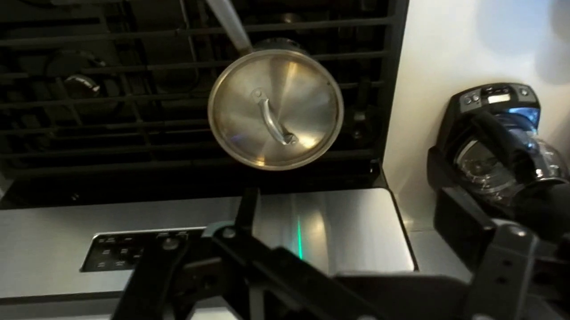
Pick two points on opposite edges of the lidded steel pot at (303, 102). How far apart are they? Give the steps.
Actual size ~ 16.7 cm
Edges: (213, 85), (337, 85)
Apparent size = 337 - 213 = 124 px
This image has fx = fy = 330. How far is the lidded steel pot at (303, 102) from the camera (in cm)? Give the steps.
Distance from the camera = focal length * actual size / apparent size = 330 * 16.7 / 124 = 44.4 cm
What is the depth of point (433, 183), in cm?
68.2
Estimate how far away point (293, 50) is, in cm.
42.4
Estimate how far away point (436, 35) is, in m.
0.52
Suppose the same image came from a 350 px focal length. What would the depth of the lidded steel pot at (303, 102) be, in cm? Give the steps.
Distance from the camera = focal length * actual size / apparent size = 350 * 16.7 / 124 = 47.1 cm
